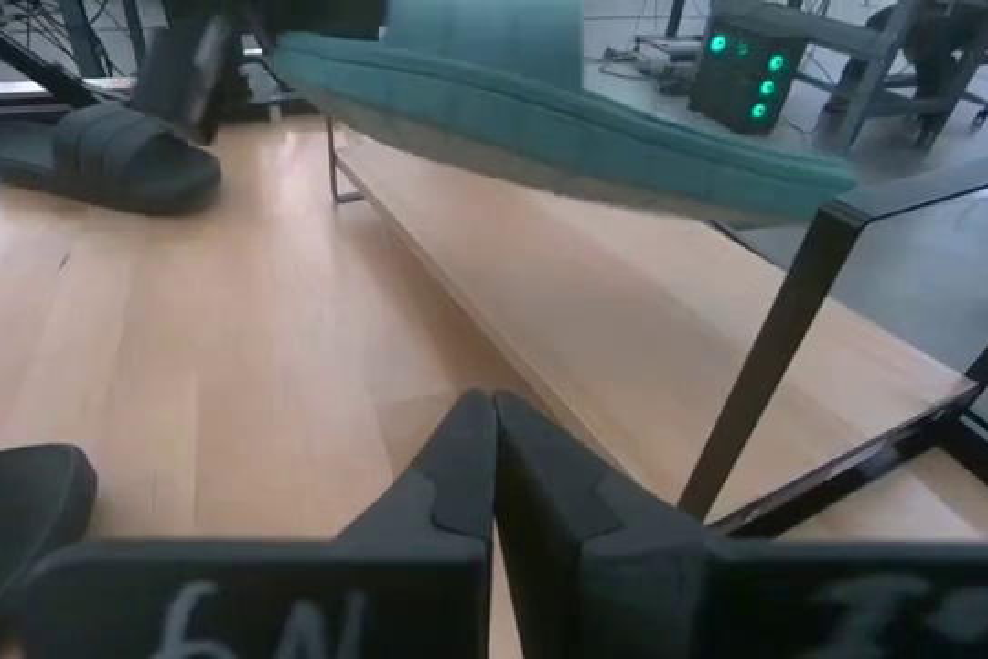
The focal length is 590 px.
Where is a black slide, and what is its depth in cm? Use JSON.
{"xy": [110, 158], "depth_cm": 47.8}
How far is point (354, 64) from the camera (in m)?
0.22
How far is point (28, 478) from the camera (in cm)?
25.0
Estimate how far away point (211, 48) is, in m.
0.24
